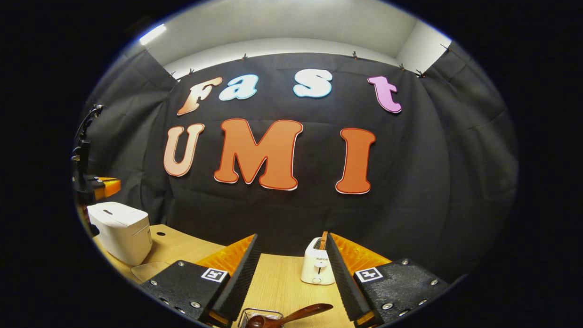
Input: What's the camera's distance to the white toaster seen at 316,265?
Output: Approx. 35.4 cm
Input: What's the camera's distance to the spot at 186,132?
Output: Approx. 65.2 cm
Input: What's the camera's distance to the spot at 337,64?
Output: Approx. 64.4 cm
